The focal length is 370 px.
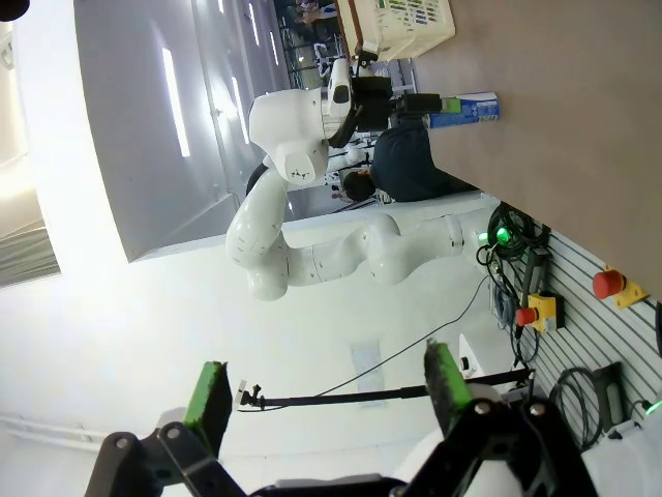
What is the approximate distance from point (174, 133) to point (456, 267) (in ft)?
8.68

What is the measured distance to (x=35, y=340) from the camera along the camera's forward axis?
233.3 cm

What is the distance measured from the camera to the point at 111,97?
208.1 centimetres

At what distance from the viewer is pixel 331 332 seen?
2202 millimetres

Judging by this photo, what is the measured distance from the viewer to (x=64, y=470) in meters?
2.29

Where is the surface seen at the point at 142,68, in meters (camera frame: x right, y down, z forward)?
(-1.523, -1.508, 2.464)

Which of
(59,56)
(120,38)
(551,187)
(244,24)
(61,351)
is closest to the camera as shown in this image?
(551,187)

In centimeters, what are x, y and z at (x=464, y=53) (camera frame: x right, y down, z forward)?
(26.7, -40.2, 62.9)

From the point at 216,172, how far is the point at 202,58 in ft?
4.52

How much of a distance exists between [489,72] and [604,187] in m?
0.33

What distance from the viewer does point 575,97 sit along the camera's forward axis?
338 millimetres

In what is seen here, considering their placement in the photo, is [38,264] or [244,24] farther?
[244,24]

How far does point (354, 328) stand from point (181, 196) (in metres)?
2.02

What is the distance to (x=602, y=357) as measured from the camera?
1.761 feet

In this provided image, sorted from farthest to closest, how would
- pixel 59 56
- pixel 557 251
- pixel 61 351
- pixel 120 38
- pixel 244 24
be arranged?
1. pixel 244 24
2. pixel 61 351
3. pixel 120 38
4. pixel 59 56
5. pixel 557 251

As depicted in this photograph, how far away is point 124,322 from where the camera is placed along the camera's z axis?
2.28m

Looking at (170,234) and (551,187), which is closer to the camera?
(551,187)

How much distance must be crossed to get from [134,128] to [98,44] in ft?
2.39

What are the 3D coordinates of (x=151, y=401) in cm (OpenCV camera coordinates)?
(-137.4, 111.6, 246.9)

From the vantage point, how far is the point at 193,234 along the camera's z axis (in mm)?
3311

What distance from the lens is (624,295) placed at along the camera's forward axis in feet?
1.31

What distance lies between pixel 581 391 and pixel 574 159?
1.694ft

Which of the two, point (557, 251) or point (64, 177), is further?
point (64, 177)
